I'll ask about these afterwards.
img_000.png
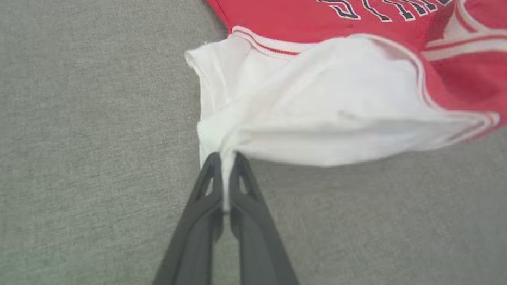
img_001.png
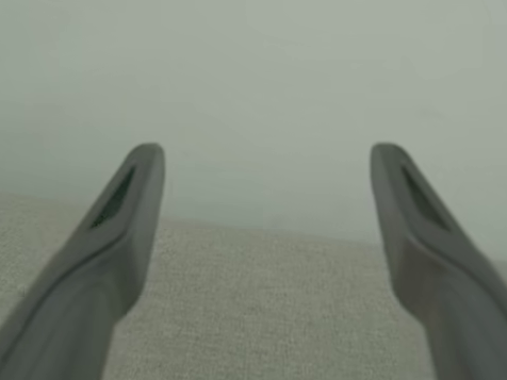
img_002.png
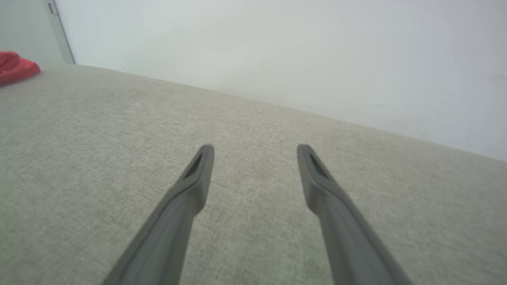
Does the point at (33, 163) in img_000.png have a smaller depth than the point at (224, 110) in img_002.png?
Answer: Yes
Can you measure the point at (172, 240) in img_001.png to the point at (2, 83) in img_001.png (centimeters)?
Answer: 31.6
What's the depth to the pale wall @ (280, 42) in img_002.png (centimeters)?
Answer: 43.3
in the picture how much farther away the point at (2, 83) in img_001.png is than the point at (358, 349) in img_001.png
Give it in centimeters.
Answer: 25.8
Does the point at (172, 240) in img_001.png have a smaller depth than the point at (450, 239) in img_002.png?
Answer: No
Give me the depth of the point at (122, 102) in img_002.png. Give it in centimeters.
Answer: 25.7
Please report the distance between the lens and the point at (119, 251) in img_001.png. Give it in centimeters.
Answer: 8.5
